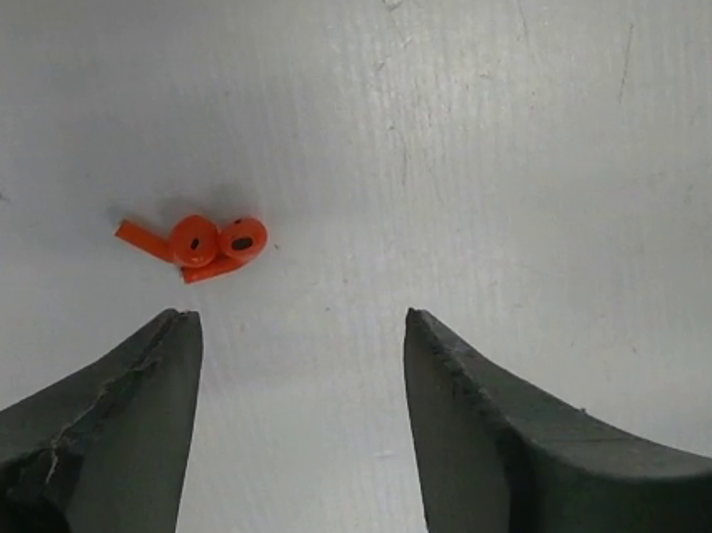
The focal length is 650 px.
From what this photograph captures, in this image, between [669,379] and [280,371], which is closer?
[280,371]

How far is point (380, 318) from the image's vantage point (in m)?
0.226

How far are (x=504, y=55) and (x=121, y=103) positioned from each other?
118 millimetres

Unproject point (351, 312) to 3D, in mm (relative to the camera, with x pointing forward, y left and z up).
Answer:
(223, 2, -15)

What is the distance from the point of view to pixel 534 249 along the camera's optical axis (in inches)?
8.91

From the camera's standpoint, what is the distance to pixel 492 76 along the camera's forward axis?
0.672ft

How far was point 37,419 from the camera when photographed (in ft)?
0.263

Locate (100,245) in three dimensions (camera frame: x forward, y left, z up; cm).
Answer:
(20.2, 8.2, 0.7)

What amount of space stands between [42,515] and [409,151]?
0.548 ft

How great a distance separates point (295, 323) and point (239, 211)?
0.044m

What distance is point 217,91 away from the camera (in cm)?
19.2

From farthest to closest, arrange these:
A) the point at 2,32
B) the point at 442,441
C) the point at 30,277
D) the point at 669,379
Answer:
the point at 669,379 > the point at 30,277 > the point at 2,32 > the point at 442,441

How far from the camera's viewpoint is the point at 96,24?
0.181m

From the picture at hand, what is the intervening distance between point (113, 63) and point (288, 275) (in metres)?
0.086

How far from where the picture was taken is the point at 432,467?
4.37 inches

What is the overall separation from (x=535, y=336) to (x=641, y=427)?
61 millimetres

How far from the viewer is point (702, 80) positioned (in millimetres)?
217

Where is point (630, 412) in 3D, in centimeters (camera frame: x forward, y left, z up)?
(25.5, -10.2, -5.5)

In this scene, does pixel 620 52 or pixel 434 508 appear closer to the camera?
pixel 434 508

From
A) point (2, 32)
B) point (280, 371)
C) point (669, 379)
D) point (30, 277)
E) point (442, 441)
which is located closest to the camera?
point (442, 441)

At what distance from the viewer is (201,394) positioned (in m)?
0.224

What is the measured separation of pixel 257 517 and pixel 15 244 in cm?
13.2

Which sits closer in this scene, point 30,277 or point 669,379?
point 30,277
